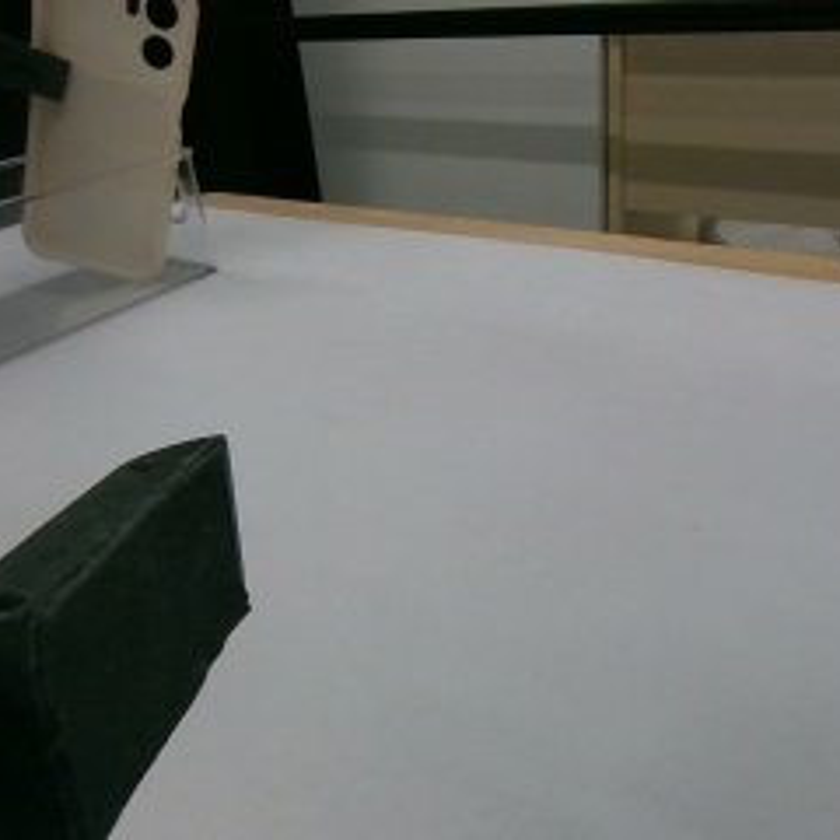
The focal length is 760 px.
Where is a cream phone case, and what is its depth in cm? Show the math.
Pixel: (99, 134)
Endpoints: (28, 127), (178, 140)
Size in the image = √((178 − 28)² + (140 − 127)²) = 151 px
Physical size ≈ 8.2 cm
Depth = focal length × physical size / size in the image = 760 × 8.2 / 151 = 41.3 cm
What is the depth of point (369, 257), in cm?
47.6
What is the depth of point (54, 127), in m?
0.424
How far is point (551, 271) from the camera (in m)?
0.435
